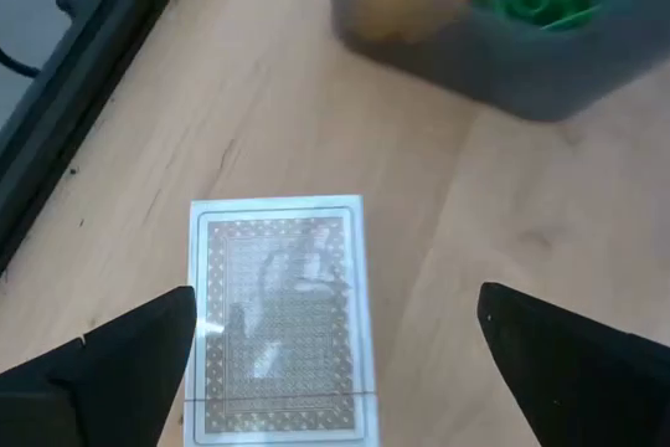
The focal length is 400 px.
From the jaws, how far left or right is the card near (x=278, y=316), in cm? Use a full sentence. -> Compared with the fingertips, the card near (x=278, y=316) sits off to the side by 1.7 centimetres to the left.
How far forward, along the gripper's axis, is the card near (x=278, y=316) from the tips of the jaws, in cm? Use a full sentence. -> To be level with the card near (x=278, y=316), the gripper must still advance 2.5 centimetres.
